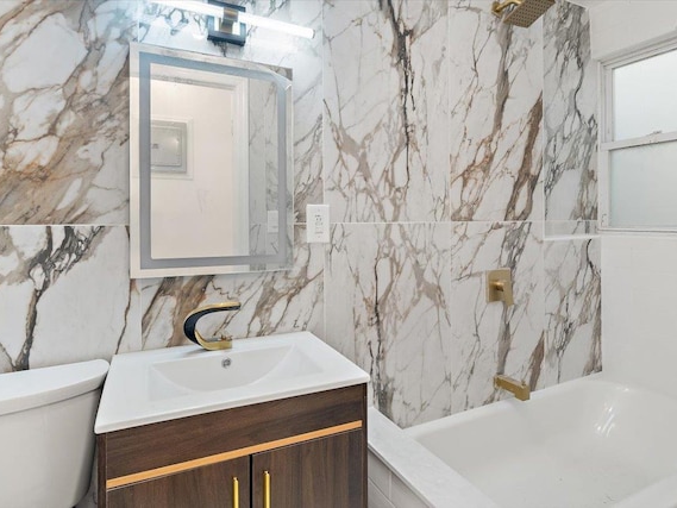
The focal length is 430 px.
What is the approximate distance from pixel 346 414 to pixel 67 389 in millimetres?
705

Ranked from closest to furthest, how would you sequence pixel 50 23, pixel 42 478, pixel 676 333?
pixel 42 478
pixel 50 23
pixel 676 333

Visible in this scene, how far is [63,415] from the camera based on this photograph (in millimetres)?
1106

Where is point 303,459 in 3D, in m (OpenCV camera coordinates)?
(-0.09, 0.52, 1.09)

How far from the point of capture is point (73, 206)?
1298mm

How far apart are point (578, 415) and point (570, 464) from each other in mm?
302

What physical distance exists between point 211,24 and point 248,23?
4.8 inches

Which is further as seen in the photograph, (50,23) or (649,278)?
(649,278)

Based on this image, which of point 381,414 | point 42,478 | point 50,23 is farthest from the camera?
point 381,414

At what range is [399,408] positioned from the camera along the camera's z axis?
5.87 ft

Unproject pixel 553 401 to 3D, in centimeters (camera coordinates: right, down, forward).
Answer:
(107, 73, 212)

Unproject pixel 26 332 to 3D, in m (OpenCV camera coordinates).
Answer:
(-0.88, 0.22, 1.26)

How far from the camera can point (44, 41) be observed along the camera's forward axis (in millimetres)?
1258

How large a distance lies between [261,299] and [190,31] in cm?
91

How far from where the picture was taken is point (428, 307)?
1.84m

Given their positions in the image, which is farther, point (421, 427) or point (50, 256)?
point (421, 427)

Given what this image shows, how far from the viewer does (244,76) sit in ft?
4.85

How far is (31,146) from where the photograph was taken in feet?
4.10

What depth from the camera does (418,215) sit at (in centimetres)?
180

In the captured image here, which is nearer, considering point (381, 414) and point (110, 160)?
point (110, 160)

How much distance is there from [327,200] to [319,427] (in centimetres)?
83

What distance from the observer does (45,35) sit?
1.26 meters

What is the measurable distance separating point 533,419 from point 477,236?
930 mm
